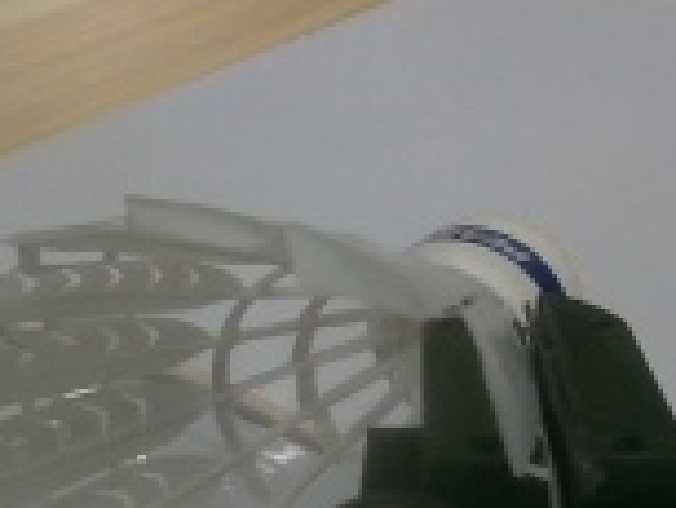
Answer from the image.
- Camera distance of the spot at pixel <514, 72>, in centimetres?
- 48.9 cm
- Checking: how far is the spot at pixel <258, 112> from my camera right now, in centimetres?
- 45.5 cm
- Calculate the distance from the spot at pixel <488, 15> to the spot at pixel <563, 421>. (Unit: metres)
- 0.446 m
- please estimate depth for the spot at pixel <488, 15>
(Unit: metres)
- 0.505 m
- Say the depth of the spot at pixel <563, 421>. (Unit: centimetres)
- 8.6 cm
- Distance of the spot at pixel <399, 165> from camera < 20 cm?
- no
